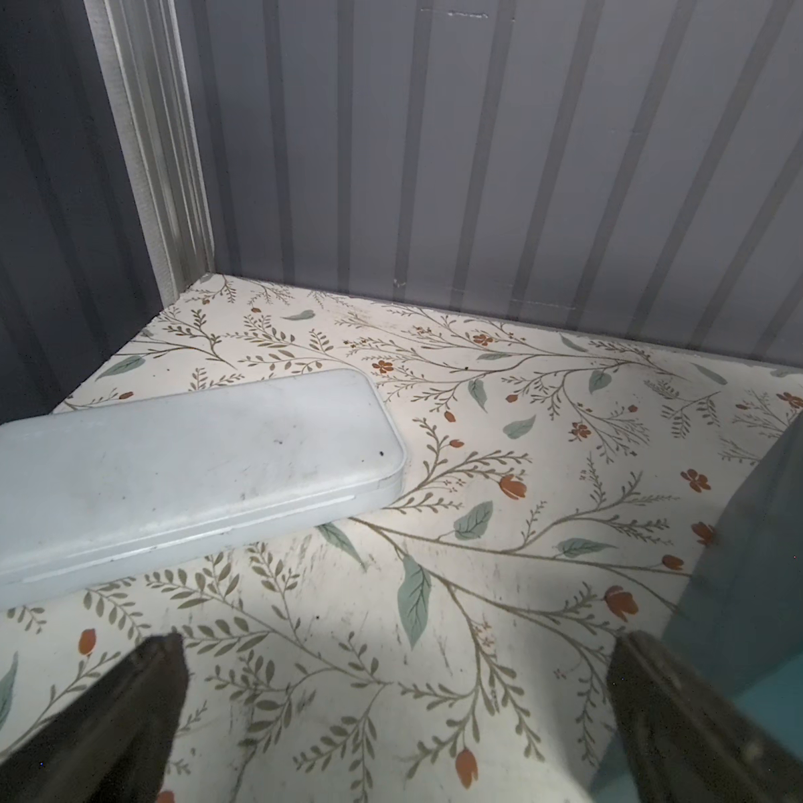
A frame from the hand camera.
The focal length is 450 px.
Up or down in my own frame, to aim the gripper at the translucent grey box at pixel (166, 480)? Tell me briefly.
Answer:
You'd move down.
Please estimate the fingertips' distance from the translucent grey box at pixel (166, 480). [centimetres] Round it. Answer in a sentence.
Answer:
Distance from the claw tips to the translucent grey box is estimated at 15 centimeters.
